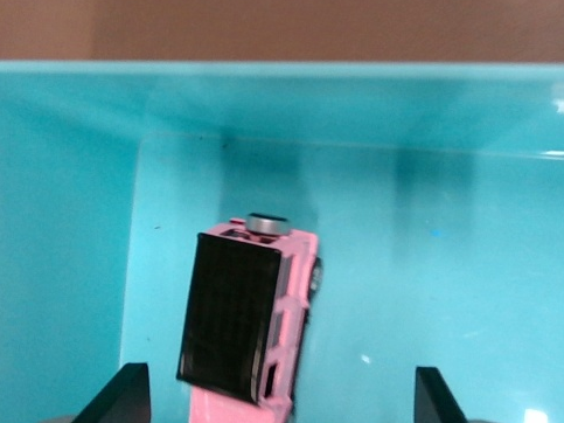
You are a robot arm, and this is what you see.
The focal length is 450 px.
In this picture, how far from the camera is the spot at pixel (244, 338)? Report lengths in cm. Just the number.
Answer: 20
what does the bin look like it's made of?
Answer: It looks like smooth, shiny plastic.
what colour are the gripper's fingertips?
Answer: They're black or very dark grey.
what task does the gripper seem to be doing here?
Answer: It looks like it's reaching into a bin to pick up an object or having just put it down.
